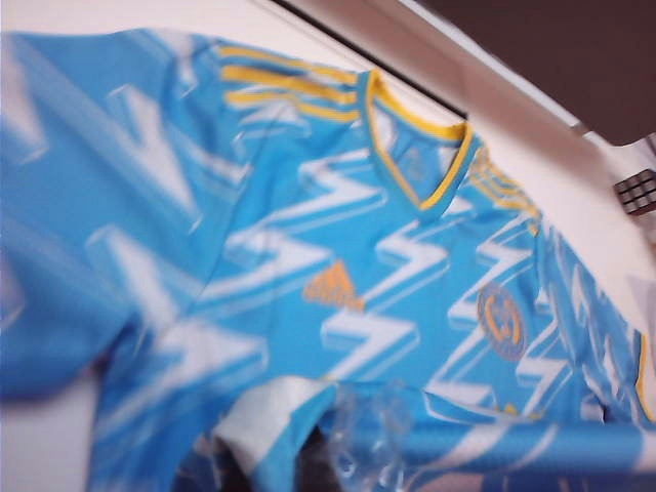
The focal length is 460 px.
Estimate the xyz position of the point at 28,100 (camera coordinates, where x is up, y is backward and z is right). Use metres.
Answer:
(0.081, -0.257, -0.170)

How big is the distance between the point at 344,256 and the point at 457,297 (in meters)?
0.128

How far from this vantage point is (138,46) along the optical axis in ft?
1.041

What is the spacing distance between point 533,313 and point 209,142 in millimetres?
366

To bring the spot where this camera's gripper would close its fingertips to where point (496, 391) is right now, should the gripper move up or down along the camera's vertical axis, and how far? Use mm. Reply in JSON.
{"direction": "down", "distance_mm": 86}

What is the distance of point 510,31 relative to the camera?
0.597 metres

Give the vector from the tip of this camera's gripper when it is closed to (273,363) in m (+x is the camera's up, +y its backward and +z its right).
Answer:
(-0.033, -0.187, -0.029)

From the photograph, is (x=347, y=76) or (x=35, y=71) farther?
(x=347, y=76)

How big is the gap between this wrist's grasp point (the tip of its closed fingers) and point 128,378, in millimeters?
173

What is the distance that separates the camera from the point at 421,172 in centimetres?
46.6

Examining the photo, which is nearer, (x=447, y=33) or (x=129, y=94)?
(x=129, y=94)

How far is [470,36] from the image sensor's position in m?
0.609

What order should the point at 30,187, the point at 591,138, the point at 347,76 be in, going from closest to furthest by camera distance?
1. the point at 30,187
2. the point at 347,76
3. the point at 591,138

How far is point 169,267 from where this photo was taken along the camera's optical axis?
0.887ft

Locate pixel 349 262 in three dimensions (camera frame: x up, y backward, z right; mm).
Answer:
(-12, -358, 9)

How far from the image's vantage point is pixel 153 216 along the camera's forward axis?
0.276 meters

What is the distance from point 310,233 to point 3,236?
18.6 cm

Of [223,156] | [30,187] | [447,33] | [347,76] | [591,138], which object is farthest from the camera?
[591,138]

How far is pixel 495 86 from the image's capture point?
673mm

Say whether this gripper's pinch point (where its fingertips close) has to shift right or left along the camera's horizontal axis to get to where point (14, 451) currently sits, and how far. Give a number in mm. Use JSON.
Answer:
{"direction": "left", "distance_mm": 127}

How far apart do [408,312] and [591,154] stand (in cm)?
62.8

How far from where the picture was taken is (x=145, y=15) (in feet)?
1.104

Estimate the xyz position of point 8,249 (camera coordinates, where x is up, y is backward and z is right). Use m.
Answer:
(-0.001, -0.222, -0.156)

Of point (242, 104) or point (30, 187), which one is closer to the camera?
point (30, 187)

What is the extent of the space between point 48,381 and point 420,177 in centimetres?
35.2

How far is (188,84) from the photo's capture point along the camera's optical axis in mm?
329

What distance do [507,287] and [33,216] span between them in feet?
1.358
